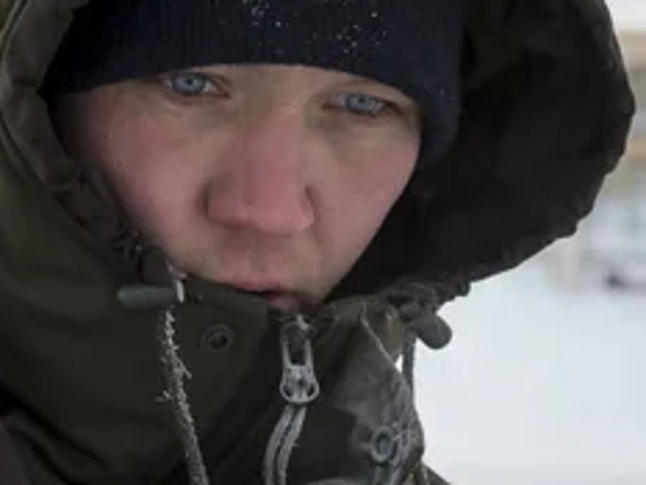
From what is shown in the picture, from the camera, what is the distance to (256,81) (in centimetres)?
161

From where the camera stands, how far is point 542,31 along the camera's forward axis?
6.24 ft

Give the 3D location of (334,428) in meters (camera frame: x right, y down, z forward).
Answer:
(0.01, 0.13, 1.70)

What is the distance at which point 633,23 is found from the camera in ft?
58.3

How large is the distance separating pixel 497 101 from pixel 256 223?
44 cm

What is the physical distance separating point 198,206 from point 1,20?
20 cm

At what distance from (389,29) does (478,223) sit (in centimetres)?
34

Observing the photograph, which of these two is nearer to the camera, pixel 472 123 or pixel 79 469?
pixel 79 469

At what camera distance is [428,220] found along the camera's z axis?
6.35ft

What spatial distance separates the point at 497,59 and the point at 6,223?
1.85 feet

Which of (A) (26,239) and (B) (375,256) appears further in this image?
(B) (375,256)

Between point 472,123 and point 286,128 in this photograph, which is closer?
point 286,128

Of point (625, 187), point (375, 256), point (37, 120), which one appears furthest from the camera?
point (625, 187)

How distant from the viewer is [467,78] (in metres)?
1.96

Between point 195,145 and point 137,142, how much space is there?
0.04 meters

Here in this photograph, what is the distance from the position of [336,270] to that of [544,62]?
337 mm

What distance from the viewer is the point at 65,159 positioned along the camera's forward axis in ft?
4.94

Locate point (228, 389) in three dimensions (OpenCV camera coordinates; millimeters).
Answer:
(-65, 101, 1641)

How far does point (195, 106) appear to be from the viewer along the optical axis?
161cm

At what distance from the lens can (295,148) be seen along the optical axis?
63.8 inches

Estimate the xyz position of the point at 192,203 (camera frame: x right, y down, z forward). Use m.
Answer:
(-0.09, -0.03, 1.60)

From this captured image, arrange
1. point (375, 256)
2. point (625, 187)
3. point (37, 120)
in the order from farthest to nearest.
point (625, 187)
point (375, 256)
point (37, 120)

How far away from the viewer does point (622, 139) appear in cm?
194
